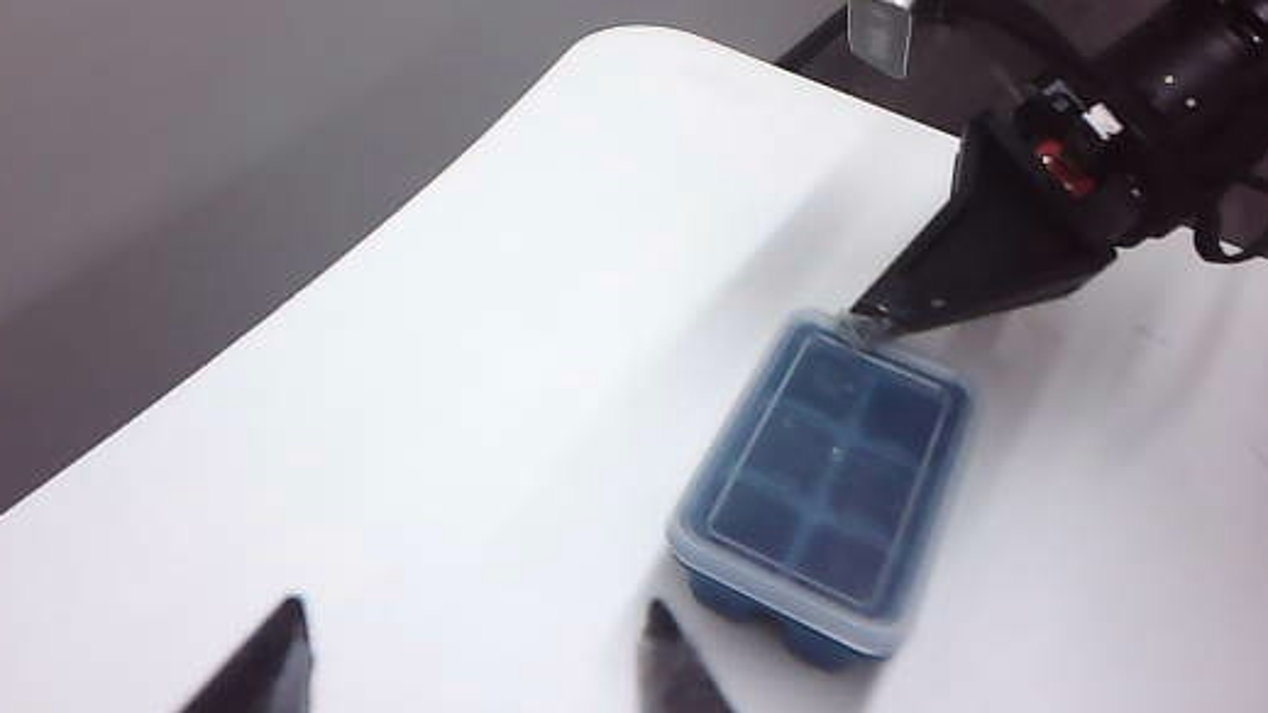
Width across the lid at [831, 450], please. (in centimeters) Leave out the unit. 6.6
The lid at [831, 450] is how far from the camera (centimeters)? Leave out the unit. 34.0
